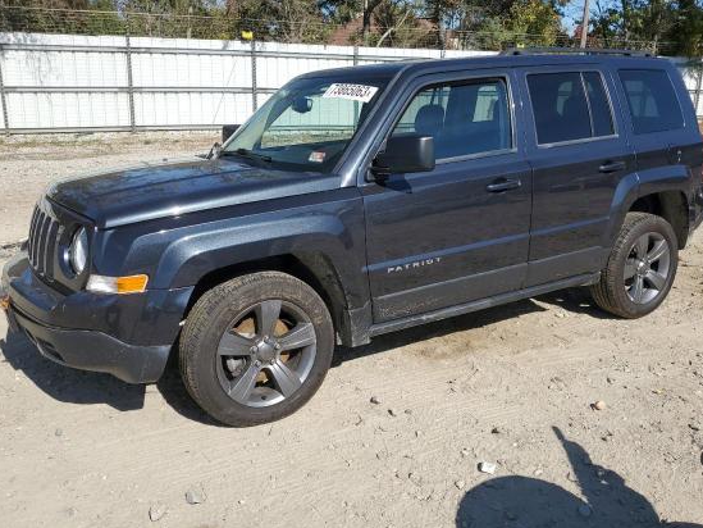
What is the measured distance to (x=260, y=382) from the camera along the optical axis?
3.86 meters

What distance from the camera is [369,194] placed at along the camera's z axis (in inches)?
153

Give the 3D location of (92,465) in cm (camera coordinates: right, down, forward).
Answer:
(-128, 100, 341)

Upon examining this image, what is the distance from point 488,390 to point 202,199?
208cm

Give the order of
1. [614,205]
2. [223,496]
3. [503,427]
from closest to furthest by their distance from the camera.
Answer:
[223,496], [503,427], [614,205]

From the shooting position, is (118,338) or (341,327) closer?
(118,338)

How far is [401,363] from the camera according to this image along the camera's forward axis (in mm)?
4605

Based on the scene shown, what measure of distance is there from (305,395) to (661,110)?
3.56 metres

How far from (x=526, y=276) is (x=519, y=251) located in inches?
8.6

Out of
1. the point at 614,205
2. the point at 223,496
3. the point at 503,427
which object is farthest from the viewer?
the point at 614,205

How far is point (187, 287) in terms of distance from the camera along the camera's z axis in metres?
3.39

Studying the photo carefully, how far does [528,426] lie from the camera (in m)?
3.82

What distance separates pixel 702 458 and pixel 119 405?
3026mm

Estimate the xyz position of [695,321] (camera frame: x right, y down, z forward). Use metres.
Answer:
(2.69, 0.45, 5.43)

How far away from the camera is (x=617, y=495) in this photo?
3.23 meters

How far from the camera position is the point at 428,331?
5151 millimetres

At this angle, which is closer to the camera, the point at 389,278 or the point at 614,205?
the point at 389,278

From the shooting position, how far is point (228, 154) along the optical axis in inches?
185

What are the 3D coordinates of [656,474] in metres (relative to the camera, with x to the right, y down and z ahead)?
(1.48, 1.03, 3.39)

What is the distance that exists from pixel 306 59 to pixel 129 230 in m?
17.3

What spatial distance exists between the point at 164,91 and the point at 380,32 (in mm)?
12284

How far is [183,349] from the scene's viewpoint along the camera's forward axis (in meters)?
3.49

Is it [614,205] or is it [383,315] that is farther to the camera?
[614,205]
